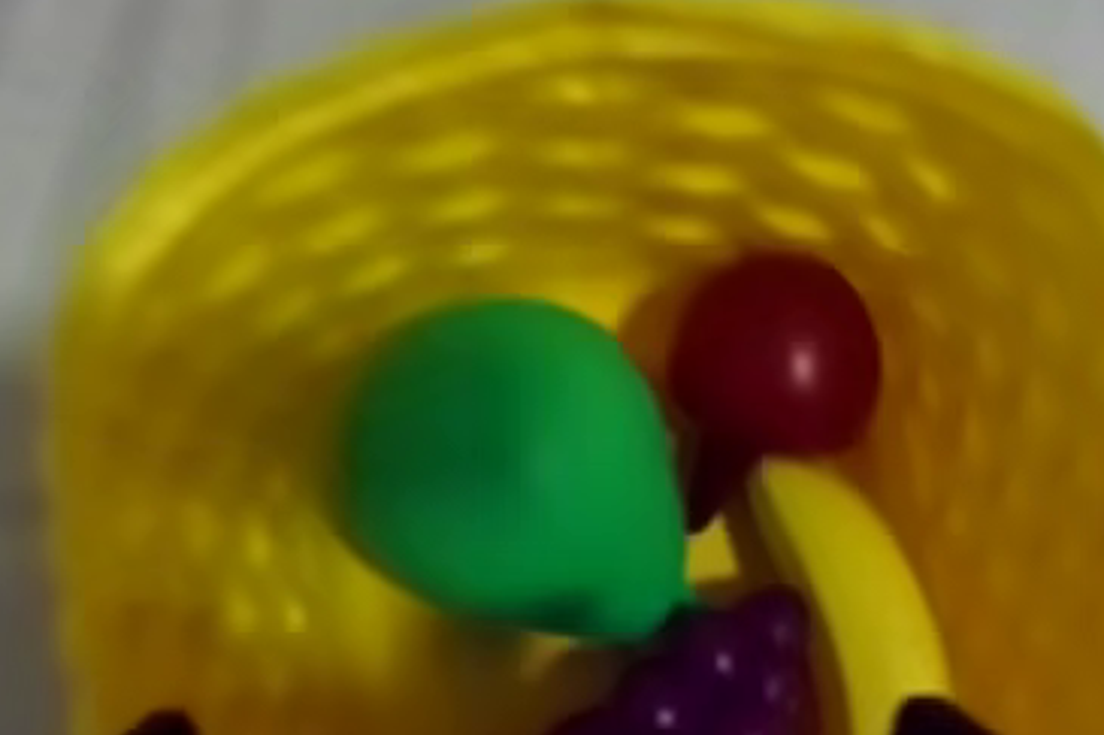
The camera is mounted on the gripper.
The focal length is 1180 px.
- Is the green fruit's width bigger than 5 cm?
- yes
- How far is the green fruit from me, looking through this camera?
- 23.2 cm
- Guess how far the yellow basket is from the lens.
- 23.2 cm
